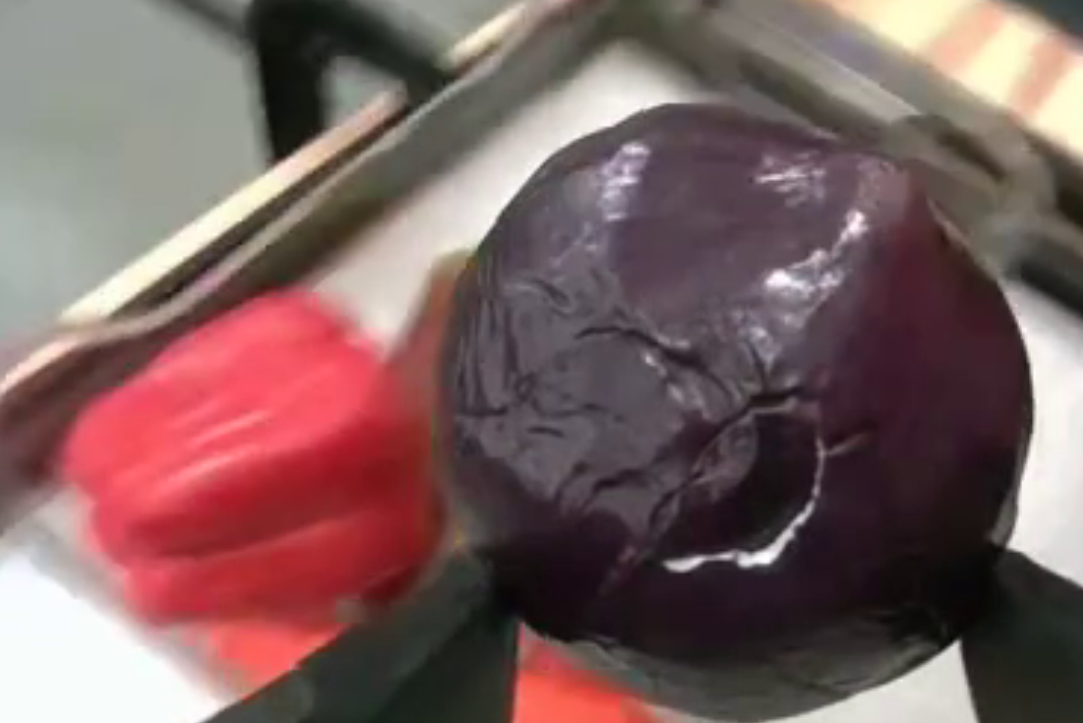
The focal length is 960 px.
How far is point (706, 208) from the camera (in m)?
0.091
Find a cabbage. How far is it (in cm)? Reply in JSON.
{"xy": [739, 364], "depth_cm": 8.6}
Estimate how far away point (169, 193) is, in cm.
143.5
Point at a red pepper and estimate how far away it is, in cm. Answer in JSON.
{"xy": [246, 461], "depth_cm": 20.8}
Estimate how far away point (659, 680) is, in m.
0.097
